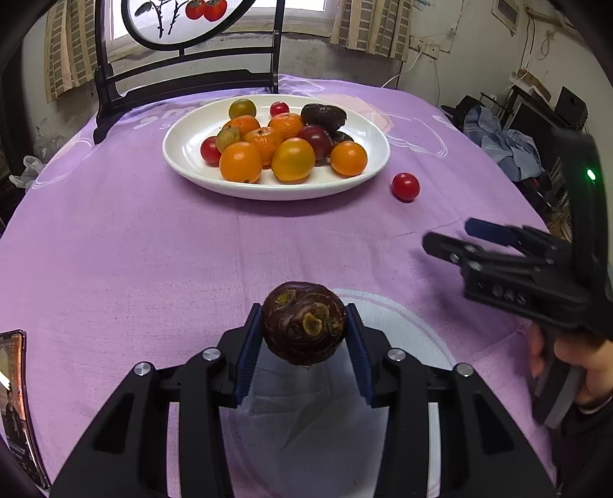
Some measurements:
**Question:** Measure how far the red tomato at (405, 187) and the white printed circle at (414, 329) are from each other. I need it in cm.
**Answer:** About 14.3 centimetres

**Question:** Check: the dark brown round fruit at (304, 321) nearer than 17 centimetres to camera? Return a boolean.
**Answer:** True

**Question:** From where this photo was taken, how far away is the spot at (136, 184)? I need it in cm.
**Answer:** About 20.1 centimetres

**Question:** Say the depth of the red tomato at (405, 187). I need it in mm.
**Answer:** About 218 millimetres

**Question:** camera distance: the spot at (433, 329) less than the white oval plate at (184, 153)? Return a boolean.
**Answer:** True

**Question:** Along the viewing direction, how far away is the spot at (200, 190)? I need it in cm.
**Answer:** About 20.2 centimetres

